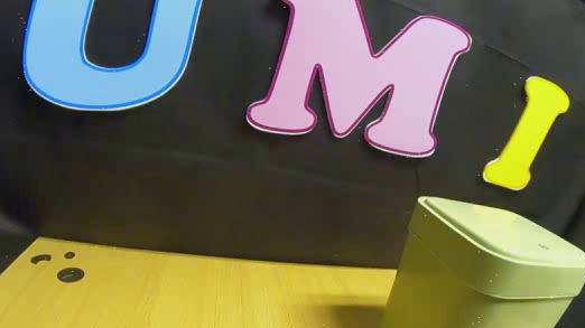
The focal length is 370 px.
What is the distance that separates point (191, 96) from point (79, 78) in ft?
0.60

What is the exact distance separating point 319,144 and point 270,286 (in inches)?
12.52

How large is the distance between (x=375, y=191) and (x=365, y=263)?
198 mm

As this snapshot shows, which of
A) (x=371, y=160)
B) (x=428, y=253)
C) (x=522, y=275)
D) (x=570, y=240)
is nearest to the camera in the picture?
(x=522, y=275)

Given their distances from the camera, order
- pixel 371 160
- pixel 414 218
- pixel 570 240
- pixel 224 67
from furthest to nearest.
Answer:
pixel 570 240 > pixel 371 160 > pixel 224 67 > pixel 414 218

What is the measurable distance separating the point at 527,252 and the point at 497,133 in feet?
1.46

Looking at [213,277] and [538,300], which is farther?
[213,277]

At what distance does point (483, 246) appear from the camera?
29.9 centimetres

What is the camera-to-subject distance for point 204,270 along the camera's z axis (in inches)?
26.19

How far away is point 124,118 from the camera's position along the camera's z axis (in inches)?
20.76

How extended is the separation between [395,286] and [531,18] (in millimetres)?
698

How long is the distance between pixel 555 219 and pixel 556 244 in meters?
0.59

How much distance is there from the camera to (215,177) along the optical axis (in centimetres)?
60.7

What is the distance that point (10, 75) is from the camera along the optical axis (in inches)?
17.45

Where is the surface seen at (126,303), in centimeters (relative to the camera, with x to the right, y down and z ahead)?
(-27.9, 25.0, 50.3)

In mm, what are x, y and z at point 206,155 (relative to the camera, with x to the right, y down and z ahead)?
(-141, -20, 585)

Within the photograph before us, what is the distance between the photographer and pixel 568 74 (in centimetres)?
64.5

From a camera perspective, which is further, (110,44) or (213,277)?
(213,277)

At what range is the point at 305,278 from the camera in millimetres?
702

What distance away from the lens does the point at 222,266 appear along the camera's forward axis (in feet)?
2.27

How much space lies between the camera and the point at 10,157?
1.628 feet

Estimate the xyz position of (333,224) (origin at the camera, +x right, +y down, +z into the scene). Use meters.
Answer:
(0.080, 0.132, 0.683)

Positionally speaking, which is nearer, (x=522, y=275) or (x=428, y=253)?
(x=522, y=275)
